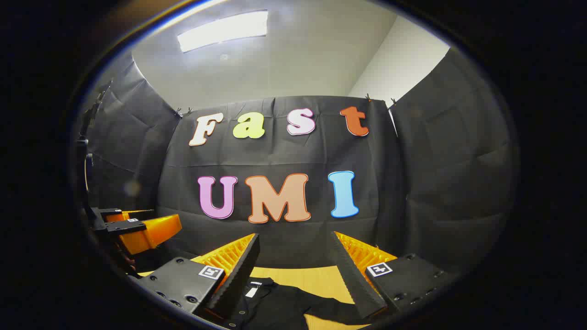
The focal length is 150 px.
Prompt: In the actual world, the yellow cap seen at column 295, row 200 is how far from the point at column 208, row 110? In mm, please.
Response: There isn't a yellow cap in this view.

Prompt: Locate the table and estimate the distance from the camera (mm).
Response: column 297, row 274, 682 millimeters

